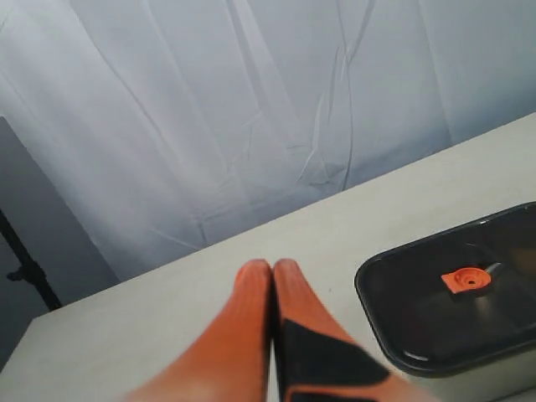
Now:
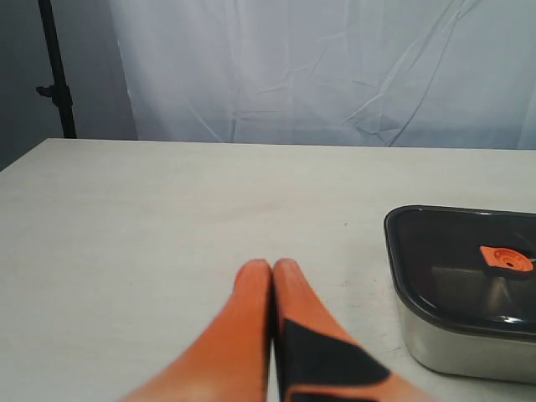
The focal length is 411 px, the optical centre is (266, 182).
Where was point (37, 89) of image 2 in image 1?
[8, 277]
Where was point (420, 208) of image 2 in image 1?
[379, 258]
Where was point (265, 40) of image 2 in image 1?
[196, 147]
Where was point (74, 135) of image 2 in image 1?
[59, 304]
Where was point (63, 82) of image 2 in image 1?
[29, 259]
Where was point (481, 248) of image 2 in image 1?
[443, 277]
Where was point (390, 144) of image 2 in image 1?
[343, 186]
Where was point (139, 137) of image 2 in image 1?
[119, 276]
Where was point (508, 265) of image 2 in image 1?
[471, 283]
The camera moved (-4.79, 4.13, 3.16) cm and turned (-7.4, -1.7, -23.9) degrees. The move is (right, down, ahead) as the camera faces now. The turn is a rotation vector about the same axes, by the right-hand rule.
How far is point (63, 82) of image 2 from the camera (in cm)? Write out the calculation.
Same point in image 1: (29, 259)
Lens distortion: small
Without the rotation = (29, 259) rotated by (7.4, 1.7, 23.9) degrees = (45, 108)
Parallax in y = 108 − 82 = 26 px
Pixels from centre = 108 − 182 = -74 px
Depth = (focal length × move down − pixels from centre × move ahead) ÷ parallax = (411 × 4.13 − (-74) × 3.16) ÷ 26 = (1697.43 − (-233.84)) ÷ 26 = 1931.27 ÷ 26 = 74.3 cm
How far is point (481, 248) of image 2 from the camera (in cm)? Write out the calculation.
Same point in image 1: (443, 277)
Lens distortion: small
Without the rotation = (443, 277) rotated by (7.4, 1.7, 23.9) degrees = (409, 289)
Parallax in x = 409 − 481 = -72 px
Pixels from centre = 409 − 266 = 143 px
Depth = (focal length × move right − pixels from centre × move ahead) ÷ parallax = (411 × (-4.79) − 143 × 3.16) ÷ (-72) = (-1968.69 − 451.88) ÷ (-72) = -2420.57 ÷ (-72) = 33.6 cm
